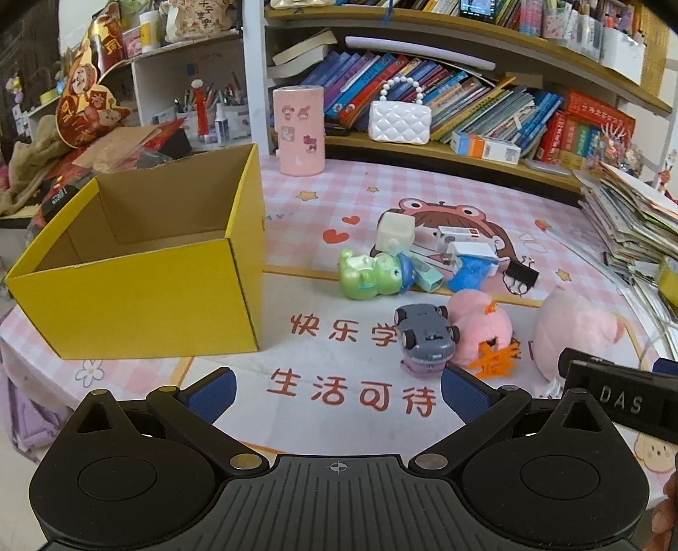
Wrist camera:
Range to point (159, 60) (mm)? about 630 millimetres
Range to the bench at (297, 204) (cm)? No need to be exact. about 47 centimetres
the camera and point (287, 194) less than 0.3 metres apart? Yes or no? no
